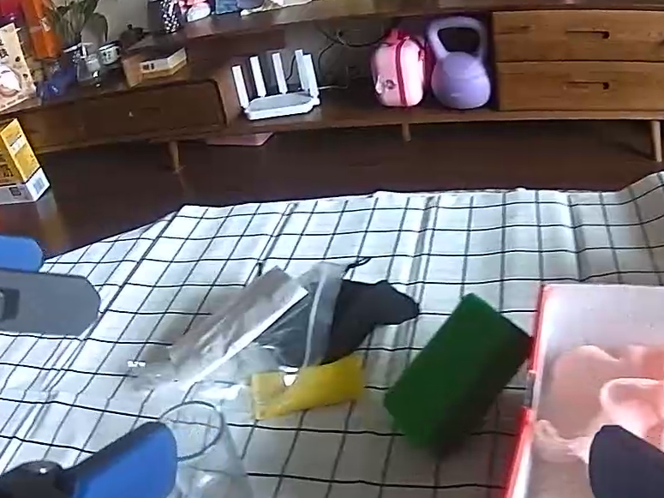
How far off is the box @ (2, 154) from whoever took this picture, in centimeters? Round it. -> The depth is 202 centimeters.
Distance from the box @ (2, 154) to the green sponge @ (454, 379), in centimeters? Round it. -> I'd say 222 centimeters.
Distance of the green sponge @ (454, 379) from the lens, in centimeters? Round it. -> Estimated at 43 centimeters.
